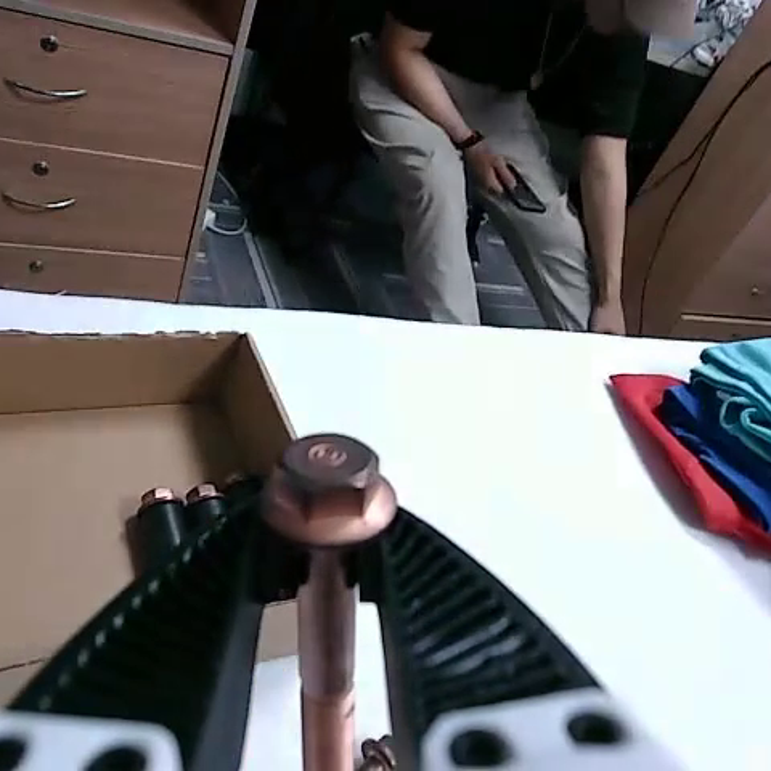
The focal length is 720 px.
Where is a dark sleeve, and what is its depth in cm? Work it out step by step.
Position in the image: (611, 63)
Edge pixels: (580, 83), (641, 87)
Apparent span = √((641 − 580)² + (87 − 83)²) = 61 px
Physical span ≈ 11.6 cm
Depth = focal length × physical span / apparent span = 720 × 11.6 / 61 = 136.9 cm
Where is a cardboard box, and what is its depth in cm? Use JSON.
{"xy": [40, 434], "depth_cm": 34.9}
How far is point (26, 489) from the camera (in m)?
0.325
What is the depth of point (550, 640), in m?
0.093
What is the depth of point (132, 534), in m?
0.327
